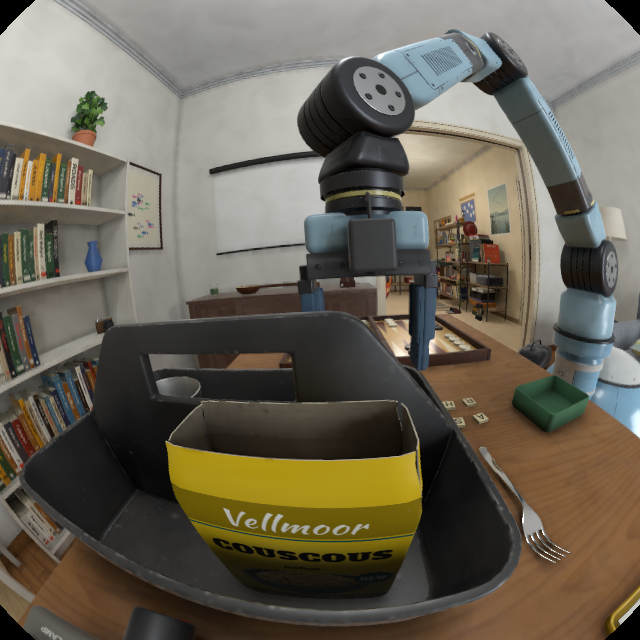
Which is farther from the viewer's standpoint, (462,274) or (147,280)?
(462,274)

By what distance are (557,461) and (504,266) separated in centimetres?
440.0

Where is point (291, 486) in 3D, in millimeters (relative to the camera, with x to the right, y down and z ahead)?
(-10, 61, 81)

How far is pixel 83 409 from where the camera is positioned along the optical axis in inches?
32.01

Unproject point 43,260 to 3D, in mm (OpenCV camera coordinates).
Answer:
(-1184, -255, 623)

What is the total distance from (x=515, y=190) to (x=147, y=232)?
182.54 inches

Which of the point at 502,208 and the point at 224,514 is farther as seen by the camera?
the point at 502,208

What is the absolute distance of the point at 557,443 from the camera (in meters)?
0.22

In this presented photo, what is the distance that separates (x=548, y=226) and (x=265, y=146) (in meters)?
2.89

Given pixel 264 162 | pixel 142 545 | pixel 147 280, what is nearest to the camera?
pixel 142 545

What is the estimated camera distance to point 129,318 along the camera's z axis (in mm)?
1253

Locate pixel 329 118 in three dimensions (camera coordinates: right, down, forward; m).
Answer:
(0.007, -0.153, 0.154)

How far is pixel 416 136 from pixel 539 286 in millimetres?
2999

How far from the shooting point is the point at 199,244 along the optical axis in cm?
208.9

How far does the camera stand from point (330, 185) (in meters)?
0.17

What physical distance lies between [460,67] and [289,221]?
194.2cm

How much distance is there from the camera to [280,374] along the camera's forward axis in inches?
11.82

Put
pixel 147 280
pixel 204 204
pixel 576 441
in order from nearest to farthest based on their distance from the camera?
pixel 576 441
pixel 147 280
pixel 204 204

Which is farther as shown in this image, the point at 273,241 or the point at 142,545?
the point at 273,241

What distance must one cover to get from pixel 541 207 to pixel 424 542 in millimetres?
3023

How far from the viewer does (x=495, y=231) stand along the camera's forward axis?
11.662ft

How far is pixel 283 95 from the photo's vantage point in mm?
1716

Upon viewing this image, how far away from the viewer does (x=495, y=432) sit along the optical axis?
0.946 ft
